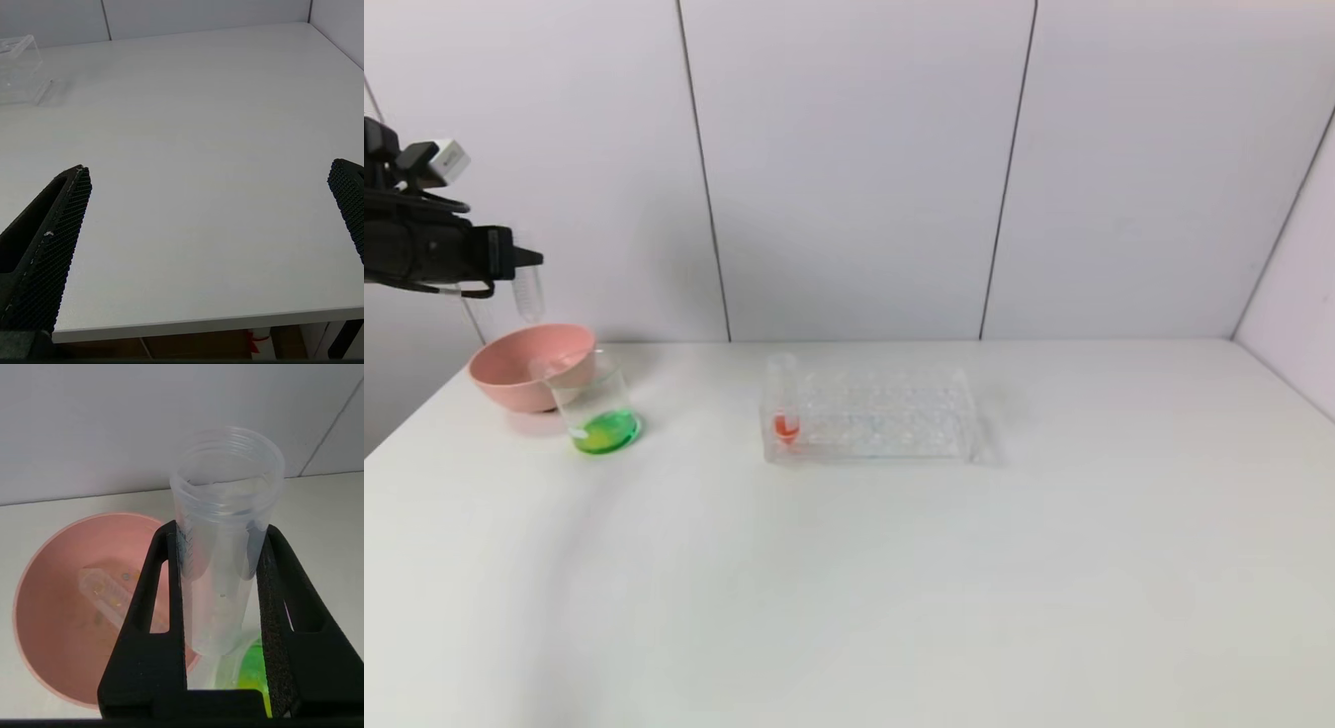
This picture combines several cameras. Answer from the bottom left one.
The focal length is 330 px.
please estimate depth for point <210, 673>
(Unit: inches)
Looks like 11.9 in.
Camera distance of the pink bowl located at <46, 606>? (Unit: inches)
Around 10.7 in.
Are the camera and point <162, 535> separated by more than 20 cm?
No
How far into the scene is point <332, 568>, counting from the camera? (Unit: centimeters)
About 35.2 cm from the camera.
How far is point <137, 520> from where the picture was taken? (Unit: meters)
Depth: 0.279 m.
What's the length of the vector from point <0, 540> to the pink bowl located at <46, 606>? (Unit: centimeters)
About 11.7 cm apart.
